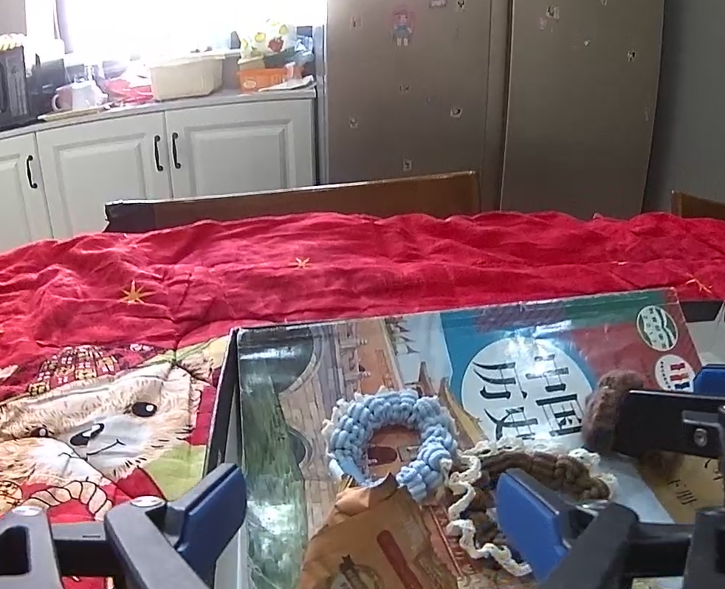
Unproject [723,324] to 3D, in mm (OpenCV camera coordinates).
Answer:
(242, 15, 312)

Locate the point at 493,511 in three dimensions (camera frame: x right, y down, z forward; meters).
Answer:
(0.050, 0.082, 0.194)

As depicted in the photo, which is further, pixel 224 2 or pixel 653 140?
pixel 224 2

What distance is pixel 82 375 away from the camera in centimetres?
30.3

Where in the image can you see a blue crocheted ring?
[384,435]

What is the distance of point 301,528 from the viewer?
20.2 cm

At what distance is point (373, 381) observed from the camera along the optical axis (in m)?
0.265

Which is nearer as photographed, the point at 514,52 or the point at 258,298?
the point at 258,298

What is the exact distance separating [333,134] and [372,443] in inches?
45.05

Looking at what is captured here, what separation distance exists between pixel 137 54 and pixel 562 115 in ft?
4.907

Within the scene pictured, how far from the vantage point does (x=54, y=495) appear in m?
0.218

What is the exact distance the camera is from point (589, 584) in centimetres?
6.7

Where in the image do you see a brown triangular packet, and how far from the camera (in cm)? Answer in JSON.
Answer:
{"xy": [376, 553], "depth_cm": 15.5}

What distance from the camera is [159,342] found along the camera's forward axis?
0.338 meters

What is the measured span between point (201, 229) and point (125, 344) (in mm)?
178

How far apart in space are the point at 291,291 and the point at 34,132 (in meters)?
1.543

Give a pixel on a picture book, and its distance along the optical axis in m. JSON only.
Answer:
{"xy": [531, 346], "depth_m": 0.281}

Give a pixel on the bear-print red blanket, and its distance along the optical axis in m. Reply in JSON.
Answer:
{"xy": [15, 420], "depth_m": 0.267}

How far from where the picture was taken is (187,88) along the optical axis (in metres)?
1.587

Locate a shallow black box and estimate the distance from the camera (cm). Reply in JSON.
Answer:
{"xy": [225, 405], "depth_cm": 23.7}

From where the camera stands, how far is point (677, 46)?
4.072ft

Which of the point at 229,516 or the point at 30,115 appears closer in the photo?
the point at 229,516
